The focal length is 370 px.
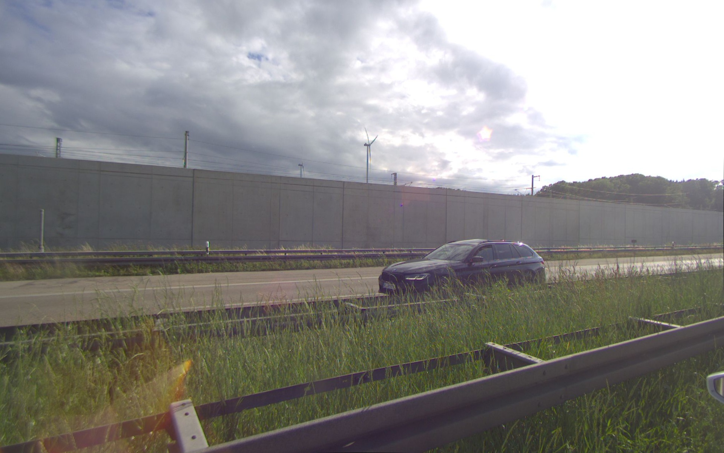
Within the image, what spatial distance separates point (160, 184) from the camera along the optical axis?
21.3 metres

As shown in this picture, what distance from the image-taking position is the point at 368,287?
35.0ft

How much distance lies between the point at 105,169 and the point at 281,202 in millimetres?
9790

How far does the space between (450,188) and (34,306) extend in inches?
1146

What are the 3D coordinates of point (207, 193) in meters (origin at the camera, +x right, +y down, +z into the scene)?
(-9.57, -2.07, 22.62)

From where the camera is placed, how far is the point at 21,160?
60.0 ft

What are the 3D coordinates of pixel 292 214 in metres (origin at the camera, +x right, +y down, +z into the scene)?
(-4.89, -0.96, 25.23)

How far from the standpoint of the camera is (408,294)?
30.9 ft

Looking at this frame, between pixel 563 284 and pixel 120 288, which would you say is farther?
pixel 120 288

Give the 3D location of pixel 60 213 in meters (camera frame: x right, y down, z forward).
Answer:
(-15.58, -0.76, 19.02)

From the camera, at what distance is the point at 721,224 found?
6422cm

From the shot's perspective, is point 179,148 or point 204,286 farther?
point 179,148

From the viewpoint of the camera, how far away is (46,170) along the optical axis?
1875 centimetres

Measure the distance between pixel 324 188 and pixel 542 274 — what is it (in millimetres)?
22140

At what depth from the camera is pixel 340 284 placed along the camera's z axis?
11388 mm

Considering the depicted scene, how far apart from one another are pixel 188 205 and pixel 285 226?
604 cm

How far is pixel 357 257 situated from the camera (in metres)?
20.8

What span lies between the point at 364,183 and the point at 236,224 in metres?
9.89

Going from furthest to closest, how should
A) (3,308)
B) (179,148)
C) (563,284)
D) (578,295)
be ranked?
(179,148) → (3,308) → (563,284) → (578,295)

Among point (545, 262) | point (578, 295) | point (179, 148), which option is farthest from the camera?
point (179, 148)

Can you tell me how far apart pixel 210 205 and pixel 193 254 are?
6665mm

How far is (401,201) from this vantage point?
29876 mm

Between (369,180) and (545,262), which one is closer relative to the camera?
(545,262)
